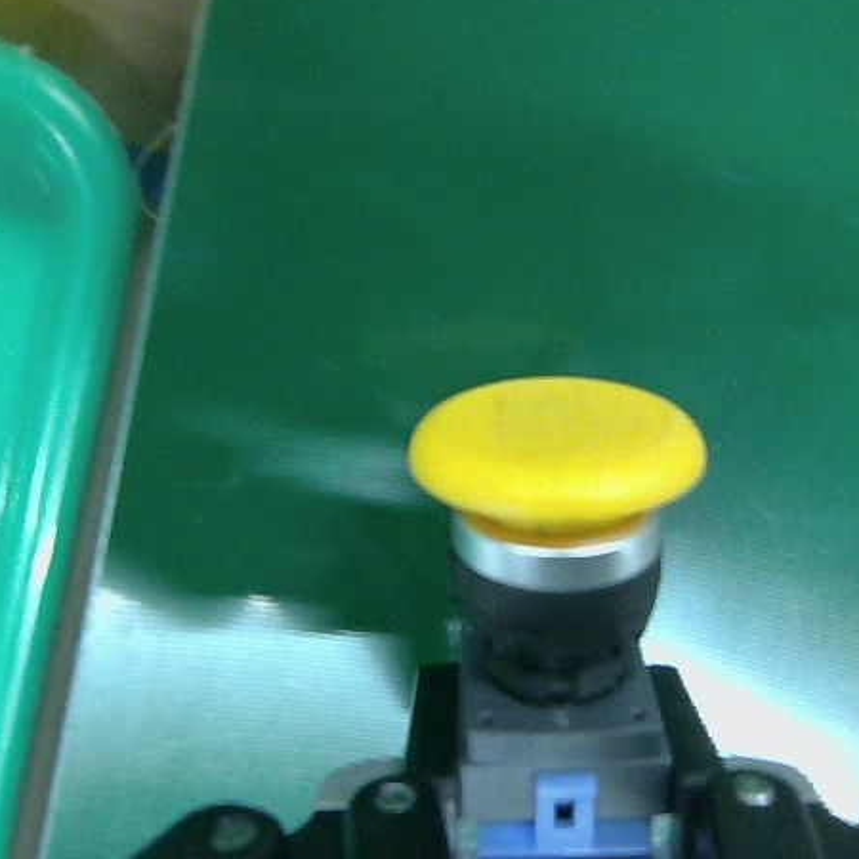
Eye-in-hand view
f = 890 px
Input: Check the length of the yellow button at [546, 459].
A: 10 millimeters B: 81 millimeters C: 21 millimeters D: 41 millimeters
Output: D
